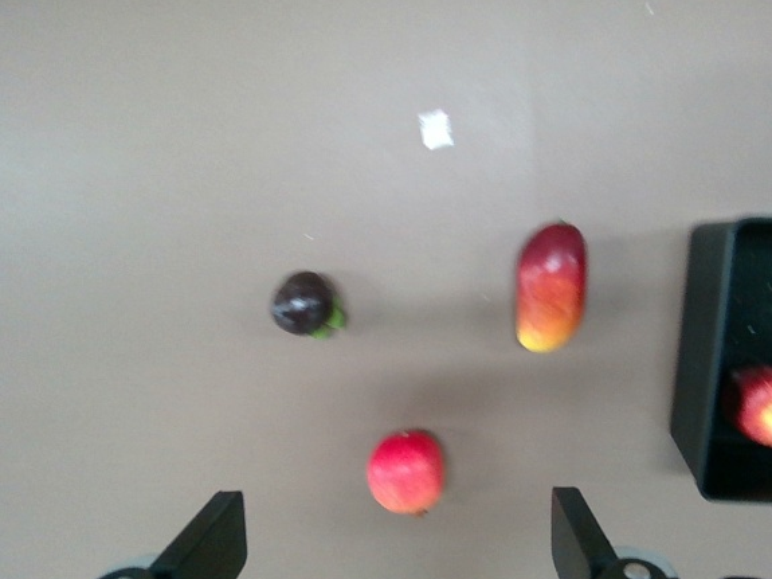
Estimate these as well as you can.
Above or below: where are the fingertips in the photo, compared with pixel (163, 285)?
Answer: The fingertips appear below pixel (163, 285) in the photo.
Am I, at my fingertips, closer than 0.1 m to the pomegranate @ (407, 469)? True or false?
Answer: False.
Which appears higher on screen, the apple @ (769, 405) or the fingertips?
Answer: In the image, the apple @ (769, 405) appears higher than the fingertips.
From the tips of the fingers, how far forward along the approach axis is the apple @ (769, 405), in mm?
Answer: The axial distance from the jaws to the apple @ (769, 405) is 288 mm.
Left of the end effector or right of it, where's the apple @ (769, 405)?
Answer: The lateral correction needed for the apple @ (769, 405) is to the right.
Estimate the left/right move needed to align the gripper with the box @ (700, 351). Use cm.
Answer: The horizontal offset in the image from the tool tip to the box @ (700, 351) is 24.7 cm to the right.
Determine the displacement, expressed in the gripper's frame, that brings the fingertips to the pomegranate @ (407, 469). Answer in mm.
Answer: In the end effector's own frame, reaching the pomegranate @ (407, 469) takes a move of 15 mm to the left, 121 mm down and 315 mm forward.
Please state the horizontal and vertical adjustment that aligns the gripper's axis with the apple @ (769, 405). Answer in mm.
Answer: The alignment correction needed for the apple @ (769, 405) in the tool frame is 306 mm to the right and 52 mm down.
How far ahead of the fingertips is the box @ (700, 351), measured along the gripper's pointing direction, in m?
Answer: Only counting the approach direction, the box @ (700, 351) is forward of the fingertip plane by 0.297 m.
